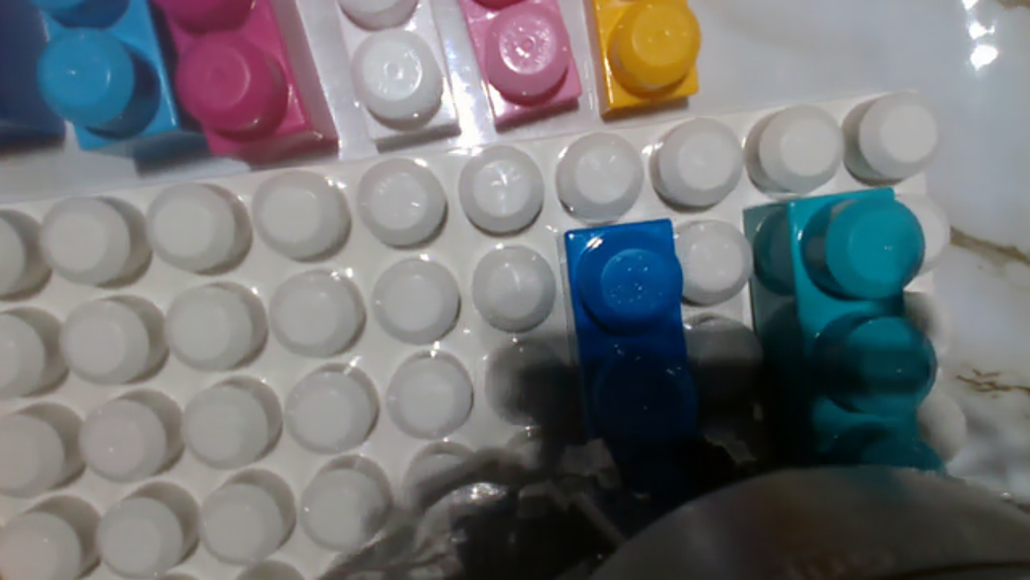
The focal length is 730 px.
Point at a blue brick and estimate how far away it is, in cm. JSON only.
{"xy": [834, 242], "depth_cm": 19.6}
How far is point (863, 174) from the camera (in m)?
0.236
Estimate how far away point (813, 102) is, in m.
0.264
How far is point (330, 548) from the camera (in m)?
0.235
